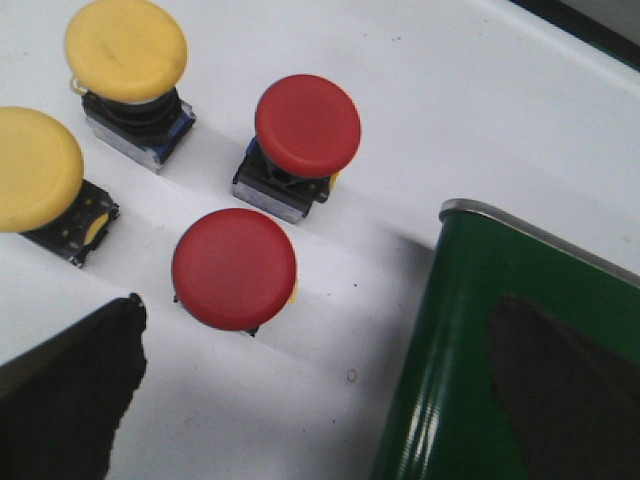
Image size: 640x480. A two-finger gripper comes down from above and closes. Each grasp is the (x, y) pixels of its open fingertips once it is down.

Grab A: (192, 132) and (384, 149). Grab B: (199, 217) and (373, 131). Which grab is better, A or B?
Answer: A

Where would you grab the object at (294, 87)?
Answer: [[224, 117], [359, 189]]

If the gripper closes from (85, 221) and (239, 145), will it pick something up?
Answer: No

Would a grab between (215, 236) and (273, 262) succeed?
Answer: No

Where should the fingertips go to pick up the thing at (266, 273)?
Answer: [[152, 239], [302, 317]]

